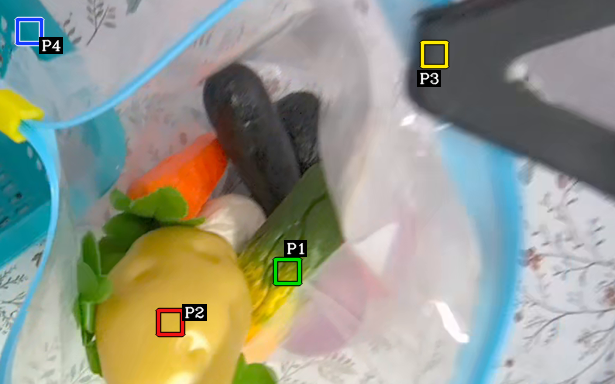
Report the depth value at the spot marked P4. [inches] about 10.2 in
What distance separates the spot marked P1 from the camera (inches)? about 10.7 in
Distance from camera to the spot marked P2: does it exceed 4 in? yes
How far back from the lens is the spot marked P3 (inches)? about 4.1 in
